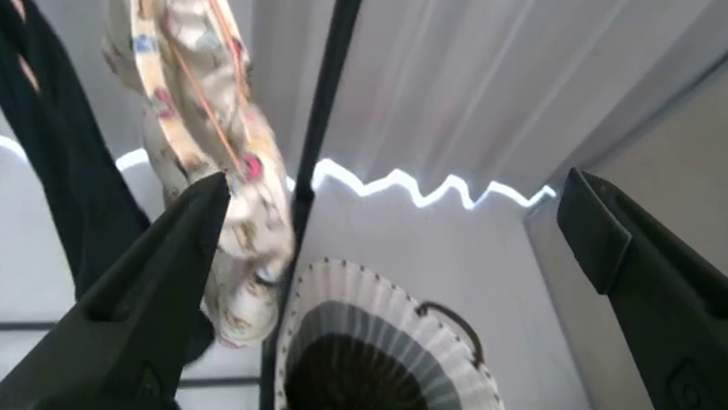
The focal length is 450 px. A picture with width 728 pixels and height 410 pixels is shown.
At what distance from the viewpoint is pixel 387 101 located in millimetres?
1202

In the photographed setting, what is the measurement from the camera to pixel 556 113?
1.273 metres

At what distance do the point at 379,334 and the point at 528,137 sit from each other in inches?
30.36

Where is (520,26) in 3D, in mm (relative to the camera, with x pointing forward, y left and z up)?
(1024, -365, 417)

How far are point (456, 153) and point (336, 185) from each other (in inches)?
15.71

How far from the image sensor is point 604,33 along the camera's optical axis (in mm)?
1052

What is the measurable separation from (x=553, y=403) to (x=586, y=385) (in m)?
0.123

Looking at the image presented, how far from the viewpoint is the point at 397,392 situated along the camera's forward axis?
1078mm

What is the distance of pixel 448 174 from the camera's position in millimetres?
1500

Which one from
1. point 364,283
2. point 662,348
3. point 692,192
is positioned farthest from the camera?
point 692,192

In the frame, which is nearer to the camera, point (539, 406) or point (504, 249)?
point (539, 406)

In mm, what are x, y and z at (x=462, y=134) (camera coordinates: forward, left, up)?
(1331, -295, 213)

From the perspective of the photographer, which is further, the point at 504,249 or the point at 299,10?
the point at 504,249

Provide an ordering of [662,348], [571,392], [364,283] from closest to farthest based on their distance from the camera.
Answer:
[662,348] < [364,283] < [571,392]

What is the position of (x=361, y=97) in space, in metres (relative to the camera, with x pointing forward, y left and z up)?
(1.183, 0.007, 0.289)

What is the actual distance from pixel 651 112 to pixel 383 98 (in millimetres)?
747

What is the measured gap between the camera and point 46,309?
106.6cm

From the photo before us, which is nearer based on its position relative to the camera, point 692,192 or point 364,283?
point 364,283

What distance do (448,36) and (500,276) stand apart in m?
0.796

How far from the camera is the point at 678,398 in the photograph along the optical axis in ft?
0.414

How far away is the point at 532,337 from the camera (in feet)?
4.475

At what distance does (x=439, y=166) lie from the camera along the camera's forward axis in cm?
146.0

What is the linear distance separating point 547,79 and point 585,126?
0.255 m
